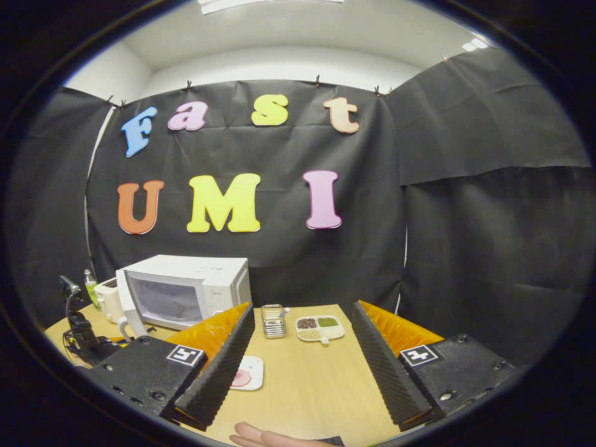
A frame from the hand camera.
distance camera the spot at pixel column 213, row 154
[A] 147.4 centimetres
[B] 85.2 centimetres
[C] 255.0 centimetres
[B]
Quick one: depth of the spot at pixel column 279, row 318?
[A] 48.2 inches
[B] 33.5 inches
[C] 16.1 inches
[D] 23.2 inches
[D]
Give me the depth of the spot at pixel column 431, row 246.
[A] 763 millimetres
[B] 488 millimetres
[A]
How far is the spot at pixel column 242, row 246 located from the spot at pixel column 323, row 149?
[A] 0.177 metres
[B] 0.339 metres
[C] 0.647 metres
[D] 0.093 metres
[C]
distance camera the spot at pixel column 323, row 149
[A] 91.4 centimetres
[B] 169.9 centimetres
[A]
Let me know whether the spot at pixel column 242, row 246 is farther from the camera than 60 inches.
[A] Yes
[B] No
[B]
